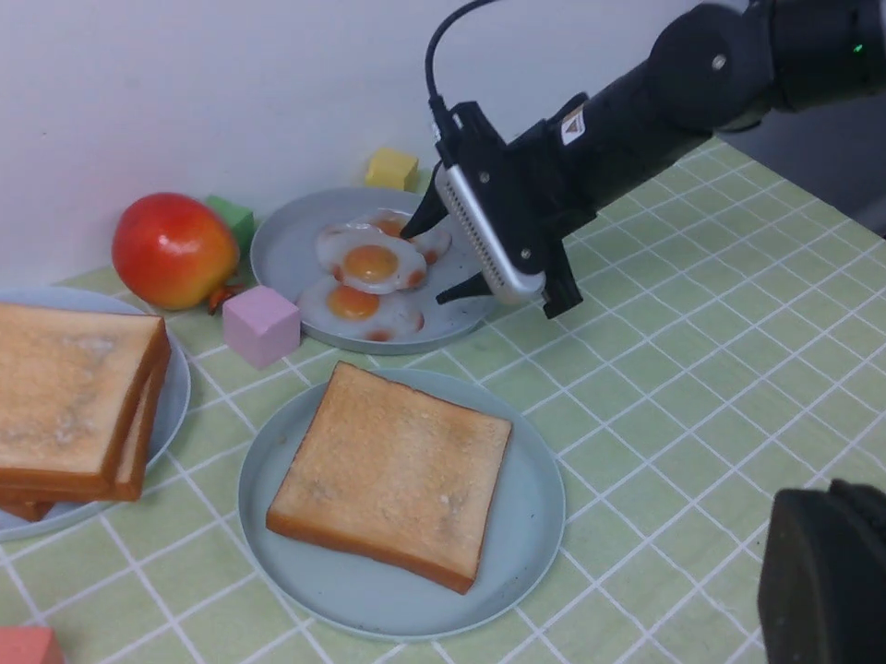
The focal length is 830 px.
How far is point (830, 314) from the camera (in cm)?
78.5
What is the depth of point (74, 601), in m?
0.430
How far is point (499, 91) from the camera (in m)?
0.804
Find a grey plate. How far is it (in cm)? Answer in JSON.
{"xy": [360, 593], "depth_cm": 46.2}
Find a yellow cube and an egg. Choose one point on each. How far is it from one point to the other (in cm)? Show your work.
Yellow cube: pixel (392, 171), depth ~ 74.2 cm
Egg: pixel (355, 314), depth ~ 62.3 cm
Gap across the image ~ 13.2 cm
Depth gap = 74.2 - 62.3 = 11.9 cm
Straight-line distance = sqrt(gap across the image**2 + depth gap**2) = sqrt(13.2**2 + 11.9**2) = 17.8 cm
